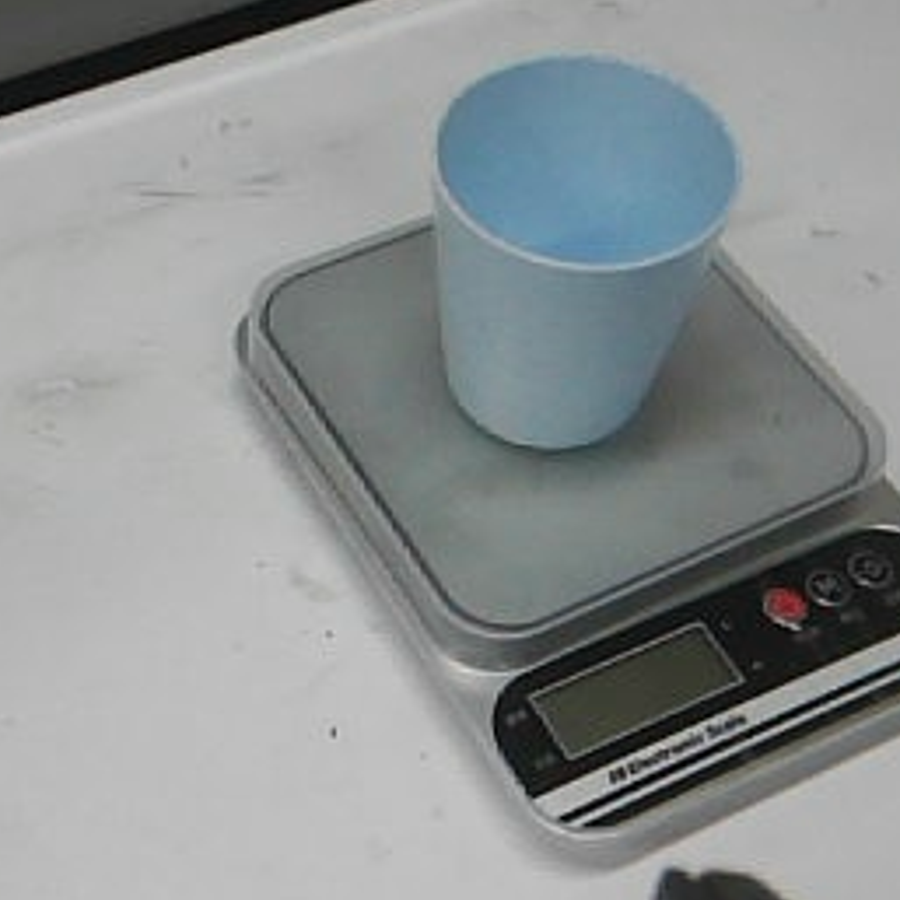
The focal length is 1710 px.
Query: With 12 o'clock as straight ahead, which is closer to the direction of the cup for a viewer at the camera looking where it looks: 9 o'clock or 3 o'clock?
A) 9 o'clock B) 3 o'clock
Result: B
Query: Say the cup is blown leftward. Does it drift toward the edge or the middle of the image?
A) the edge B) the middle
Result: B
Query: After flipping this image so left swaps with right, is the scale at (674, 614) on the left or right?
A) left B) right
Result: A
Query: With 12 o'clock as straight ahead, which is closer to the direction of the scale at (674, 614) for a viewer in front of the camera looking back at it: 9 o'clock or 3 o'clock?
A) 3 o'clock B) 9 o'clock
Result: B
